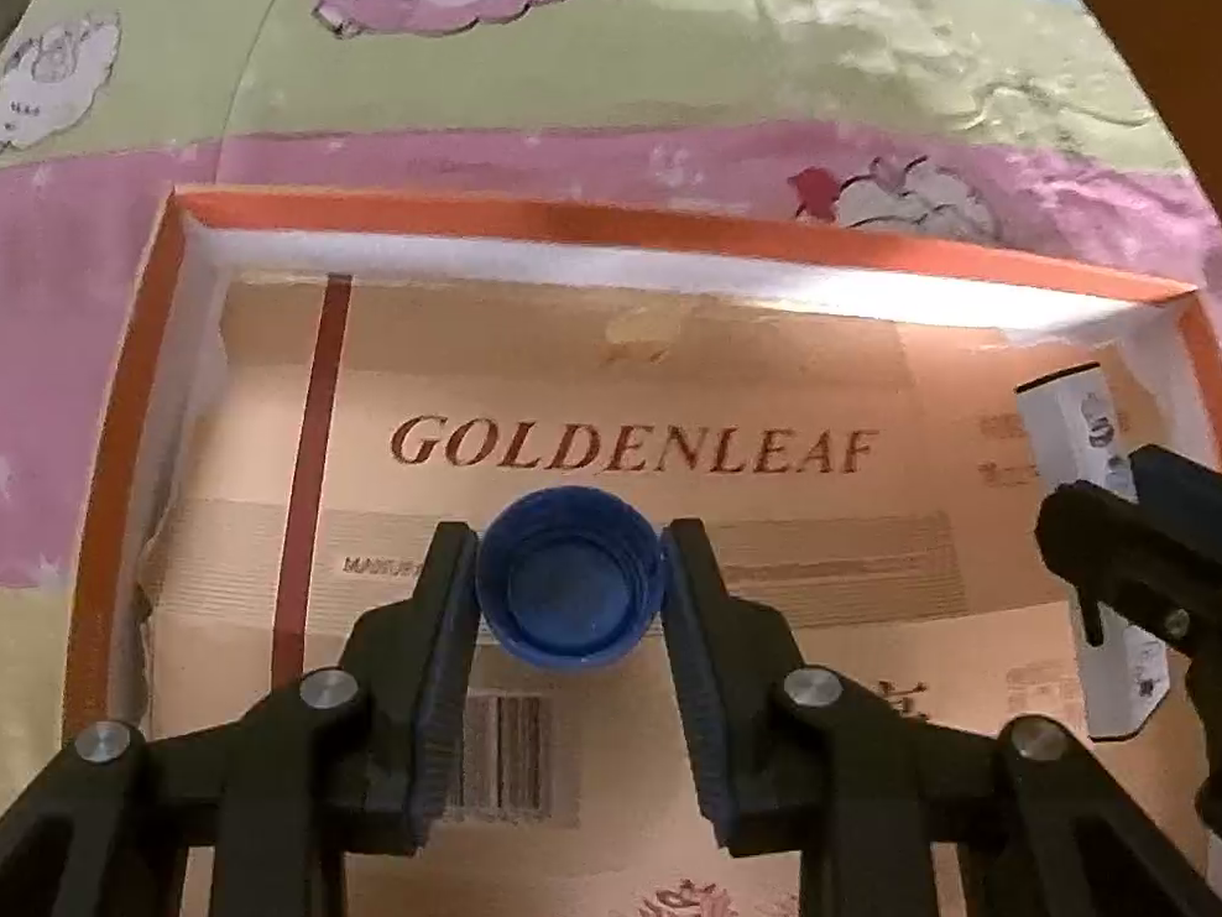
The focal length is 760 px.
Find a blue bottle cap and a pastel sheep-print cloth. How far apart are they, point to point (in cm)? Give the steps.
Blue bottle cap: pixel (568, 590), depth ≈ 11.8 cm
Pastel sheep-print cloth: pixel (645, 40), depth ≈ 24.4 cm
Offset in the image plane ≈ 14.6 cm
Depth offset = 24.4 − 11.8 = 12.6 cm
Straight-line distance = √(offset in the image plane² + depth offset²) = √(14.6² + 12.6²) = 19.3 cm
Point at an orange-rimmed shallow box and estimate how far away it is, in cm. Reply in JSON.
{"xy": [682, 232], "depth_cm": 17.0}
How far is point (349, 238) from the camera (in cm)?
16.8
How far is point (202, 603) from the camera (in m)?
0.136
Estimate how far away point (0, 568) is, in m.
0.134
